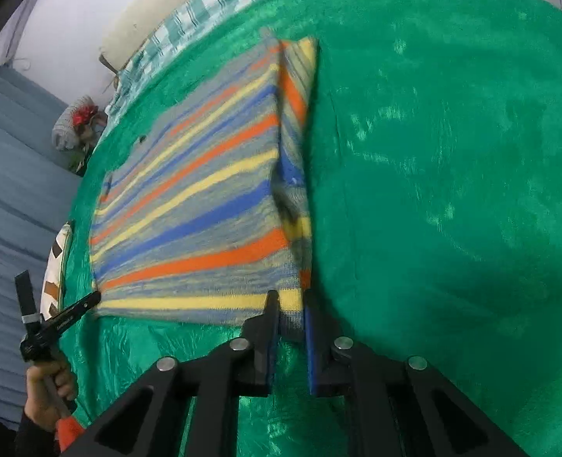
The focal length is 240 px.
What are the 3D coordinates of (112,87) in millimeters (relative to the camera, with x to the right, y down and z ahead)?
(-1495, -1251, 1438)

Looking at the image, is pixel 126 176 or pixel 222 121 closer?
pixel 222 121

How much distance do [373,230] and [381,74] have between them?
4.17 inches

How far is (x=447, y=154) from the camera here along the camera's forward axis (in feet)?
0.29

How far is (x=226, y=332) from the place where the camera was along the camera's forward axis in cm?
12.9

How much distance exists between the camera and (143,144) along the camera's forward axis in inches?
12.13

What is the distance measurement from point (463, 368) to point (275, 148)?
144 mm

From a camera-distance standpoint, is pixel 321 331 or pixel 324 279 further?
pixel 324 279

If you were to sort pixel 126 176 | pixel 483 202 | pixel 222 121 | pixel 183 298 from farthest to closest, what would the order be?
pixel 126 176
pixel 222 121
pixel 183 298
pixel 483 202

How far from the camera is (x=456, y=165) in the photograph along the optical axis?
0.09 metres

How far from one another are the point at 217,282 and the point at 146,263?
0.10 m

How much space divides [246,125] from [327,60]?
0.09m

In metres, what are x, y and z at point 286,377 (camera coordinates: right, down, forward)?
(0.002, 0.073, 0.102)

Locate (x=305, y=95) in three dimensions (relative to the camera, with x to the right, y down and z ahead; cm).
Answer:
(1.5, -8.6, 13.8)

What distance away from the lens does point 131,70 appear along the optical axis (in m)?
1.02

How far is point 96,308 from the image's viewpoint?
249mm

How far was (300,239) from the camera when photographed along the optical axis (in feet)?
0.38

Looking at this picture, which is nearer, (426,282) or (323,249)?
(426,282)

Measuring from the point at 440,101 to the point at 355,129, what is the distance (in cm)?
5.3

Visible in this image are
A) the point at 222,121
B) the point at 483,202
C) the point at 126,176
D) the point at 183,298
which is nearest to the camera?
the point at 483,202

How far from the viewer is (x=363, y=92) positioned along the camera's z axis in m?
0.12

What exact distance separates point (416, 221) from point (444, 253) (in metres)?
0.02

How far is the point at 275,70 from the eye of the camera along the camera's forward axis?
0.15m
